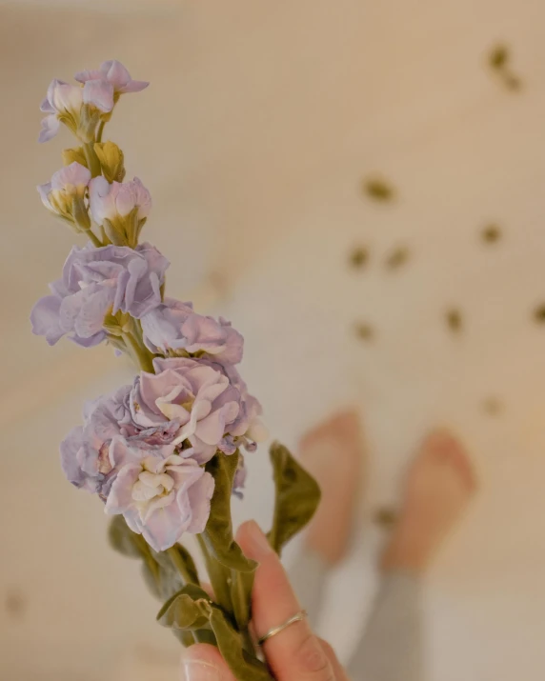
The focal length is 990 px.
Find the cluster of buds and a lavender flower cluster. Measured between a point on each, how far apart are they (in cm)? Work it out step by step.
Cluster of buds: pixel (93, 160), depth ≈ 36.1 cm
Lavender flower cluster: pixel (138, 324), depth ≈ 36.2 cm
Offset in the image plane ≈ 6.2 cm
Depth offset = 36.2 - 36.1 = 0.1 cm
Total distance = sqrt(offset in the image plane^2 + depth offset^2) = sqrt(6.2^2 + 0.1^2) = 6.2 cm
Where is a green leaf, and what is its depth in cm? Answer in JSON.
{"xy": [222, 516], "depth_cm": 36.3}
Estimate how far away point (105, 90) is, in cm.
35.6
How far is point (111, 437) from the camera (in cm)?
34.2
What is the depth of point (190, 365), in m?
0.351
